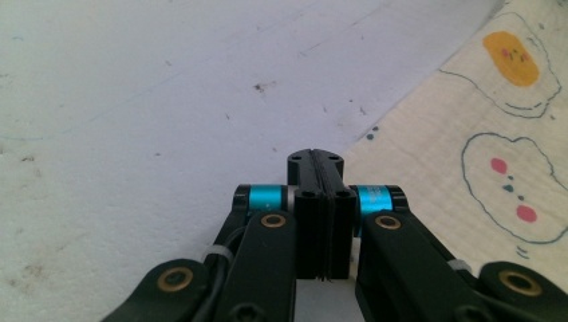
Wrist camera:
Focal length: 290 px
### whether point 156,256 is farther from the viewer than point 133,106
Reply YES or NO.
NO

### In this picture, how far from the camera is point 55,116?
14.7cm

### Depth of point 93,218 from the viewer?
11.8cm

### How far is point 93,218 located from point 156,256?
3.3cm

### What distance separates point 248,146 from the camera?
14.2cm

